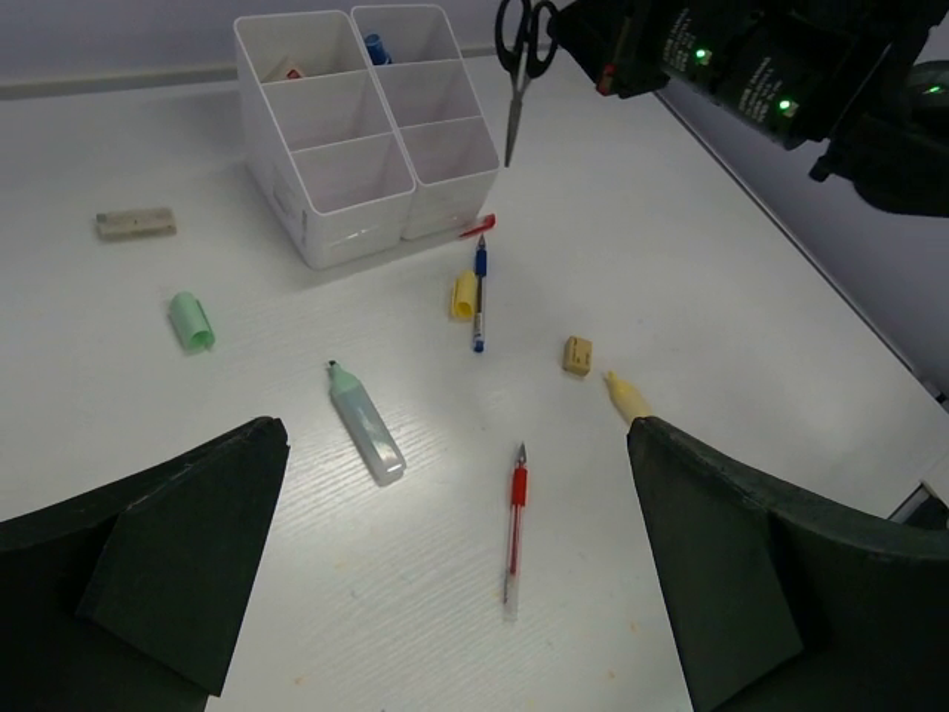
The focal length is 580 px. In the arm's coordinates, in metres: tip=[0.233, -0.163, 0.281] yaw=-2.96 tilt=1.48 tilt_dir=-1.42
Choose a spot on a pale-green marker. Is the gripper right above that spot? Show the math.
Pale-green marker: at (374, 441)
Where the gripper would land: (349, 618)
Gap right in the picture ~ 0.004 m
Gap up in the picture ~ 0.120 m
Picture right, in the arm's axes = (cos(yaw), sin(yaw)) = (cos(-2.96), sin(-2.96)) = (-0.984, -0.181)
Picture up, in the arm's axes = (-sin(yaw), cos(yaw)) = (0.181, -0.984)
Move = gap right * picture right + gap up * picture up = 0.004 * (-0.984, -0.181) + 0.120 * (0.181, -0.984) = (0.018, -0.119) m
Goal = tip + move = (0.233, -0.163) + (0.018, -0.119) = (0.251, -0.282) m
Length of the move = sqrt(0.018**2 + (-0.119)**2) = 0.120 m
Lined up (within 0.02 m)? 0.120 >= 0.02, so no
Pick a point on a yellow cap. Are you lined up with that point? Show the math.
Yellow cap: at (466, 285)
Where the gripper would land: (349, 618)
Gap right in the picture ~ 0.070 m
Gap up in the picture ~ 0.275 m
Picture right, in the arm's axes = (cos(yaw), sin(yaw)) = (cos(-2.96), sin(-2.96)) = (-0.984, -0.181)
Picture up, in the arm's axes = (-sin(yaw), cos(yaw)) = (0.181, -0.984)
Move = gap right * picture right + gap up * picture up = 0.070 * (-0.984, -0.181) + 0.275 * (0.181, -0.984) = (-0.019, -0.283) m
Goal = tip + move = (0.233, -0.163) + (-0.019, -0.283) = (0.214, -0.446) m
Length of the move = sqrt((-0.019)**2 + (-0.283)**2) = 0.284 m
Lined up (within 0.02 m)? 0.284 >= 0.02, so no
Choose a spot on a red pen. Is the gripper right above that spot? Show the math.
Red pen: at (519, 482)
Where the gripper would land: (349, 618)
Gap right in the picture ~ 0.117 m
Gap up in the picture ~ 0.101 m
Picture right, in the arm's axes = (cos(yaw), sin(yaw)) = (cos(-2.96), sin(-2.96)) = (-0.984, -0.181)
Picture up, in the arm's axes = (-sin(yaw), cos(yaw)) = (0.181, -0.984)
Move = gap right * picture right + gap up * picture up = 0.117 * (-0.984, -0.181) + 0.101 * (0.181, -0.984) = (-0.097, -0.121) m
Goal = tip + move = (0.233, -0.163) + (-0.097, -0.121) = (0.136, -0.284) m
Length of the move = sqrt((-0.097)**2 + (-0.121)**2) = 0.155 m
Lined up (within 0.02 m)? 0.155 >= 0.02, so no
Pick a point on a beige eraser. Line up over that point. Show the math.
Beige eraser: at (579, 349)
Where the gripper would land: (349, 618)
Gap right in the picture ~ 0.178 m
Gap up in the picture ~ 0.233 m
Picture right, in the arm's axes = (cos(yaw), sin(yaw)) = (cos(-2.96), sin(-2.96)) = (-0.984, -0.181)
Picture up, in the arm's axes = (-sin(yaw), cos(yaw)) = (0.181, -0.984)
Move = gap right * picture right + gap up * picture up = 0.178 * (-0.984, -0.181) + 0.233 * (0.181, -0.984) = (-0.133, -0.261) m
Goal = tip + move = (0.233, -0.163) + (-0.133, -0.261) = (0.100, -0.424) m
Length of the move = sqrt((-0.133)**2 + (-0.261)**2) = 0.293 m
Lined up already (within 0.02 m)? 0.293 >= 0.02, so no
